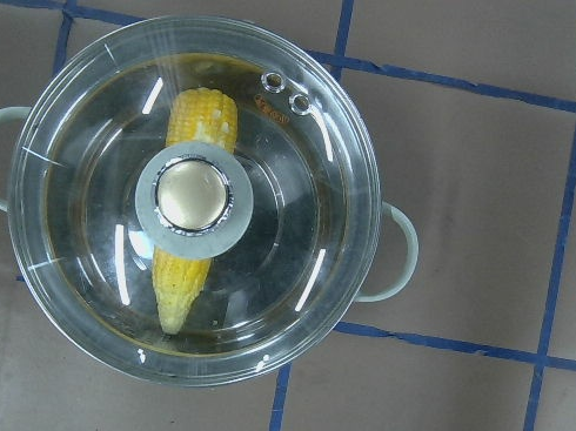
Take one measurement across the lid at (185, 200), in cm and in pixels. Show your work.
Actual span ≈ 24.1 cm
Edges: (9, 206), (378, 195)
Span in the image = sqrt((378 - 9)^2 + (206 - 195)^2) = 369 px
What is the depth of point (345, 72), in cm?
49.4
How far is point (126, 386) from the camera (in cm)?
49.0
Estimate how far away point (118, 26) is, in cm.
48.3
